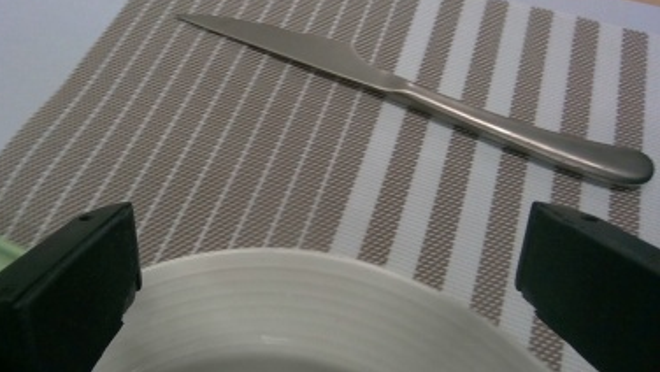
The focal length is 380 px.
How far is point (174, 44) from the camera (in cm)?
19.8
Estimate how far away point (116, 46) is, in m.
0.199
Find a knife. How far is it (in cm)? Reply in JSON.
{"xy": [409, 90], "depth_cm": 17.5}
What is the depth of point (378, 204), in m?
0.158
